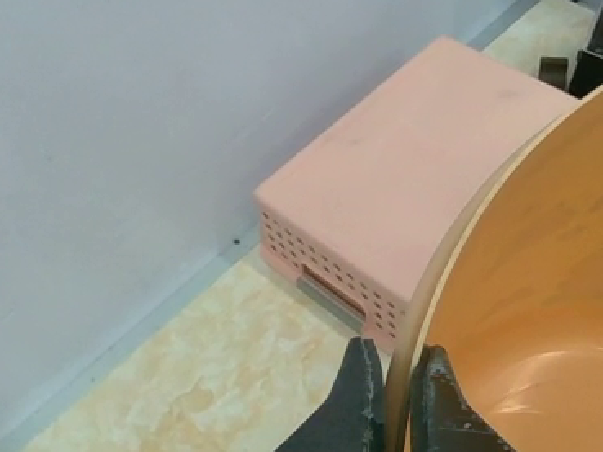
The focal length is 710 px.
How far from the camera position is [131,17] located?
1.720 feet

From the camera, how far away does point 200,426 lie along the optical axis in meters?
0.596

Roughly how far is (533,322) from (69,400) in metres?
0.508

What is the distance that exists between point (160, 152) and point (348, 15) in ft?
0.733

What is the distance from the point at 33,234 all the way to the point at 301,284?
0.742 feet

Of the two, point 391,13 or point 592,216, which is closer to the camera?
point 592,216

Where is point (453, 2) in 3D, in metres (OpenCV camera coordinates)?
(0.172, -0.250, 0.788)

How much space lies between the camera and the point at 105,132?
0.558 meters

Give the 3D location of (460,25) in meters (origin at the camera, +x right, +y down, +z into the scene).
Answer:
(0.186, -0.233, 0.817)

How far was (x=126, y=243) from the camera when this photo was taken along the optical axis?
2.068ft

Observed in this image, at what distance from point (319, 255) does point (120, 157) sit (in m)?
0.175

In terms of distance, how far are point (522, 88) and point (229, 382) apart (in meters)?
0.378

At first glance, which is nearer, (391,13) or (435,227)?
(435,227)

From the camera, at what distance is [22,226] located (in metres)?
0.548

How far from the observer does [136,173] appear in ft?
1.967

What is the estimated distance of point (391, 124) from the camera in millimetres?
650

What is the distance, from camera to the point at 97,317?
64.7cm

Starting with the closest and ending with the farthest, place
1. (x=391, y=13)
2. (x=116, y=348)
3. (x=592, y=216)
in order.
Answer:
(x=592, y=216) → (x=116, y=348) → (x=391, y=13)

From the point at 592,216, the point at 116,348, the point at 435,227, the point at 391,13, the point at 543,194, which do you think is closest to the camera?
the point at 543,194

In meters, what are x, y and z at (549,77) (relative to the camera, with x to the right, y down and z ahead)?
(0.268, -0.161, 0.741)

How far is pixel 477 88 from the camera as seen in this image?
0.660 m

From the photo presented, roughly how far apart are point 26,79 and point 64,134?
51mm
